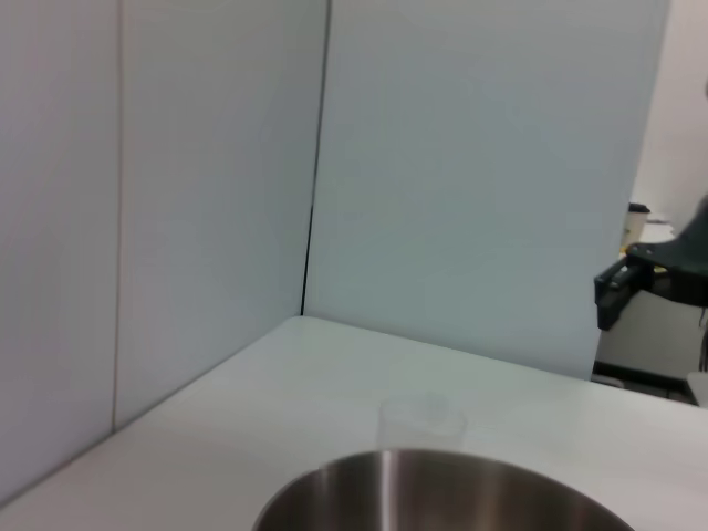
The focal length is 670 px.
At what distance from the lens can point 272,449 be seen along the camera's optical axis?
0.61 metres

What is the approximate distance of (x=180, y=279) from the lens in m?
0.66

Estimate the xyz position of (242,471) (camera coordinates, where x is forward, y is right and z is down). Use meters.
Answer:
(0.569, -0.087, 0.171)

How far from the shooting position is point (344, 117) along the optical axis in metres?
0.89

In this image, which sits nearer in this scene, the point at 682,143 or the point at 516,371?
the point at 516,371

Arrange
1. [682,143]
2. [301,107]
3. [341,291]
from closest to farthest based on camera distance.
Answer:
[301,107] < [341,291] < [682,143]

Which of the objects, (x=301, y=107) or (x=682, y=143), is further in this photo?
(x=682, y=143)

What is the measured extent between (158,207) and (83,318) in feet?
0.40

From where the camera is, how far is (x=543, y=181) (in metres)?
0.82

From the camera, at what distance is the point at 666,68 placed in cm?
235.7

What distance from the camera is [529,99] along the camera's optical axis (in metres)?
0.80

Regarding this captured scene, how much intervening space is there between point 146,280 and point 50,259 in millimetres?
120

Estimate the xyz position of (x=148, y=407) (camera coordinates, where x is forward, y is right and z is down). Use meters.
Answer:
(0.649, -0.189, 0.133)

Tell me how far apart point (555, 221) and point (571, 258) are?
1.92 inches

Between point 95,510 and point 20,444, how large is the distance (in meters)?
0.07

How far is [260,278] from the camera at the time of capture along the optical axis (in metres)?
0.83

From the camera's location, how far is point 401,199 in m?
0.89

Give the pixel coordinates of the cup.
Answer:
[420, 423]
